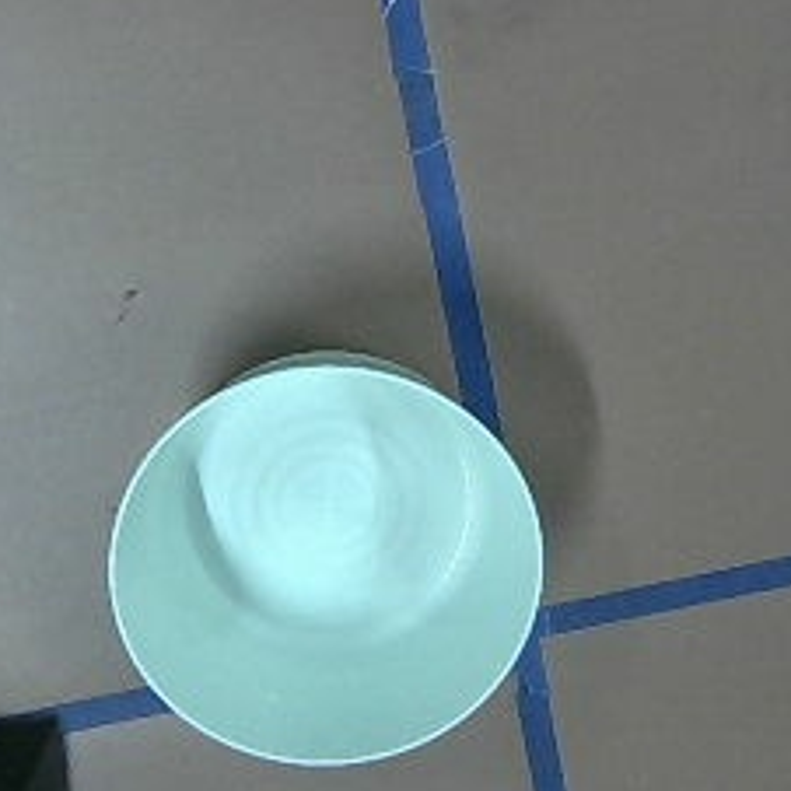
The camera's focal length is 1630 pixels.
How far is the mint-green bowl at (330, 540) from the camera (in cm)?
45.3
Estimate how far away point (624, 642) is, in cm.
50.3
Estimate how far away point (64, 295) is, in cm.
46.8
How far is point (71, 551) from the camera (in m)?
0.486
